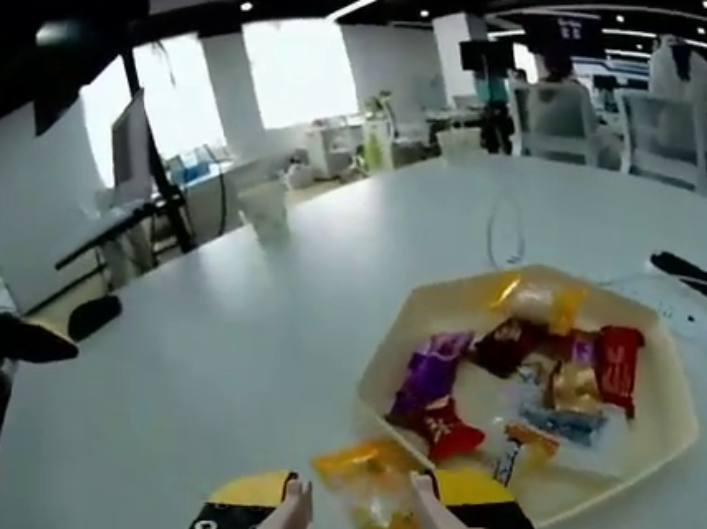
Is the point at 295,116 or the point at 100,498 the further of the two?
the point at 295,116

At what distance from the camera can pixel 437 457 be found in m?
0.147

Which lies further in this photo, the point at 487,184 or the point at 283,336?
the point at 487,184

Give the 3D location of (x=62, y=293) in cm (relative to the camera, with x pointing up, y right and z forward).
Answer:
(-21.8, -370.9, 331.2)

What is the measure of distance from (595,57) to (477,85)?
188.3cm

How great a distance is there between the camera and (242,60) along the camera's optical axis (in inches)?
164.51

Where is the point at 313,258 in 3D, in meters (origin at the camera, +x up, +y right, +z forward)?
(0.008, -0.051, 0.448)

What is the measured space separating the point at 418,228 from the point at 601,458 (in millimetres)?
381

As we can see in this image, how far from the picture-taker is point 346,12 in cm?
452.3

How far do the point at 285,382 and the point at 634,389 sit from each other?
0.795 feet

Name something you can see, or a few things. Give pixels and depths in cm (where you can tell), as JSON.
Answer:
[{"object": "white tabletop", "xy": [158, 379], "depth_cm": 27.5}, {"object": "orange-wrapped sweet", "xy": [375, 511], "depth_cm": 13.3}, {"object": "tray", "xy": [654, 445]}, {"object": "thin cable", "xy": [497, 238]}, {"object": "paper cup", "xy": [264, 207], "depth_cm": 53.3}]

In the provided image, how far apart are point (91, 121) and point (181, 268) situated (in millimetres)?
4144

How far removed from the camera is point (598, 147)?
152.1cm

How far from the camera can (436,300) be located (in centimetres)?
26.2

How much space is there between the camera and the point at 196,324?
0.352 metres

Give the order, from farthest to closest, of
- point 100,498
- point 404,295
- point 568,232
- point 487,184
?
point 487,184 > point 568,232 > point 404,295 > point 100,498

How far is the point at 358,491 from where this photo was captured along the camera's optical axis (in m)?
0.147

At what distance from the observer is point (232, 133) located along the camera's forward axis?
439.9 centimetres
